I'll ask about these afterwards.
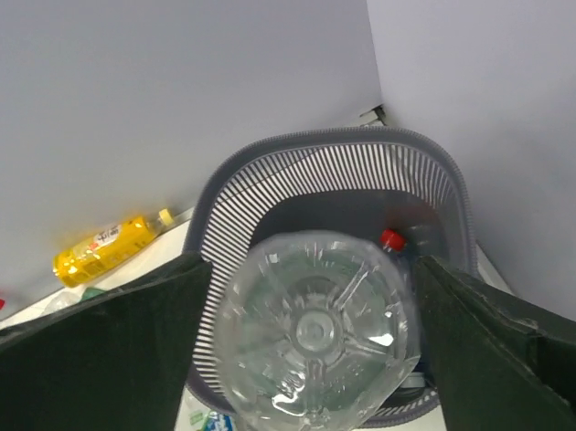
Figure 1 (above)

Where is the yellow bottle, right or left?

left

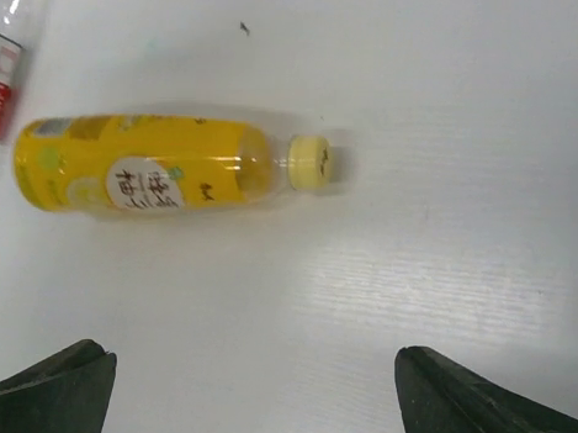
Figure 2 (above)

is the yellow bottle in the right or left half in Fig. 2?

left

